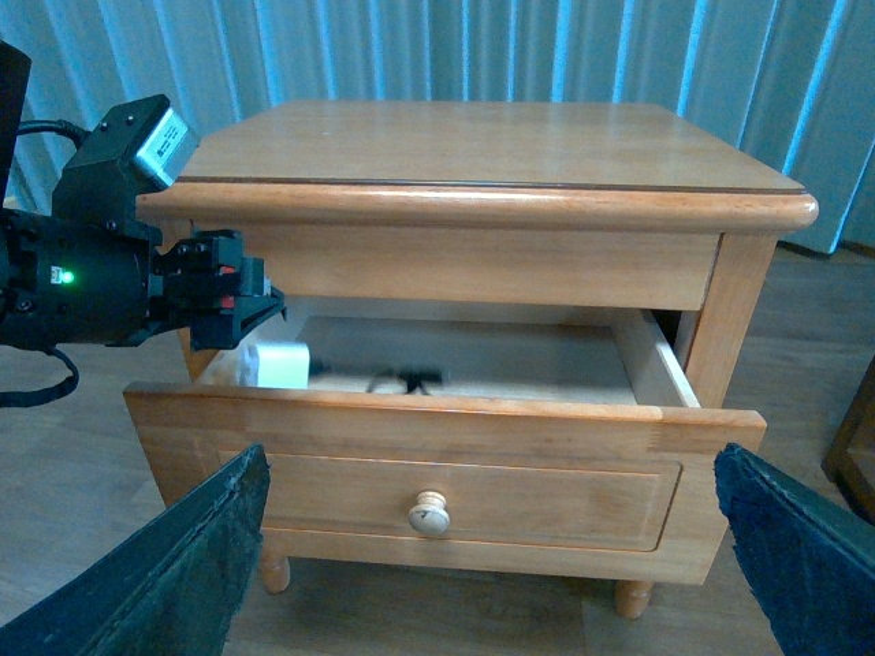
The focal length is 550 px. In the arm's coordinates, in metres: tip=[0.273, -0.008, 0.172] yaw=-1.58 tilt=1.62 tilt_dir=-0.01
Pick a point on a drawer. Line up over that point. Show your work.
Drawer: at (566, 443)
Where the gripper would land: below the picture
Offset right in the picture ≈ 0.061 m
Offset up in the picture ≈ 0.170 m
Picture right, in the arm's axes = (cos(yaw), sin(yaw)) = (cos(-1.58), sin(-1.58)) = (-0.009, -1.000)
Picture up, in the arm's axes = (-sin(yaw), cos(yaw)) = (1.000, -0.009)
Move = offset right × picture right + offset up × picture up = 0.061 × (-0.009, -1.000) + 0.170 × (1.000, -0.009) = (0.169, -0.063) m
New position = tip + move = (0.273, -0.008) + (0.169, -0.063) = (0.442, -0.071) m
Length of the move = √(0.169² + (-0.063)²) = 0.180 m
Lined up before the move (within 0.02 m)? 0.180 ≥ 0.02, so no
